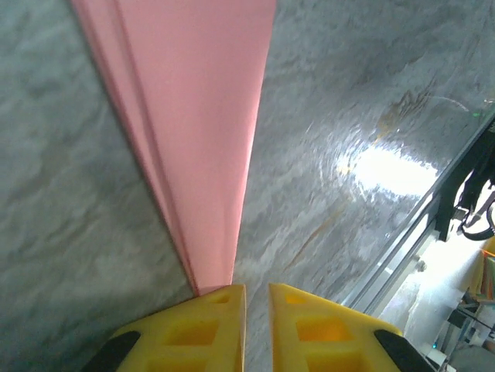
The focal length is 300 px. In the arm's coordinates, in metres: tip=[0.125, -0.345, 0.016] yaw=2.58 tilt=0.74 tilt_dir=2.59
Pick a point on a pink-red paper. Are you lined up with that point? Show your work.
Pink-red paper: pixel (181, 63)
Where the gripper would land if it went straight down: (244, 291)
Error right in the image ≈ -0.015 m
Error up in the image ≈ 0.069 m
Image right, in the arm's axes = (cos(yaw), sin(yaw)) = (cos(2.58), sin(2.58)) = (-0.846, 0.533)
Image up, in the arm's axes = (-sin(yaw), cos(yaw)) = (-0.533, -0.846)
Move = error right × image right + error up × image up = -0.015 × (-0.846, 0.533) + 0.069 × (-0.533, -0.846) = (-0.024, -0.066) m
Goal = tip + move = (0.125, -0.345) + (-0.024, -0.066) = (0.101, -0.411) m
Length of the move = √((-0.024)² + (-0.066)²) = 0.070 m
Lined up (within 0.02 m)? 0.070 ≥ 0.02, so no
